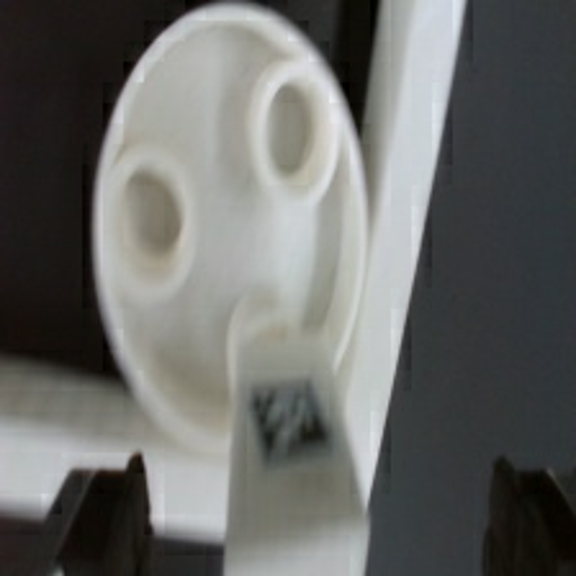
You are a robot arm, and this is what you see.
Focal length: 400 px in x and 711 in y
**Not the pixel distance, the real one: how far is the point at (199, 456) from the point at (266, 453)? Roughly is fine.**
6 cm.

**What is the depth value of the point at (443, 351)? Roughly is fine.**
22 cm.

**Compared with the point at (266, 453), is the point at (147, 124) farther from the camera? True or false?**
True.

**Distance to the point at (358, 425) exceeds distance to the point at (160, 155) by how much? Roughly is fine.**
3 cm.

**At what distance from the camera does the point at (479, 124) appear? Roughly is fine.**
20 cm.

**Depth to the point at (199, 456), please. Roughly is fine.**
17 cm.

**From the point at (443, 351), how far is the point at (358, 425)? Roughly is fine.**
7 cm.

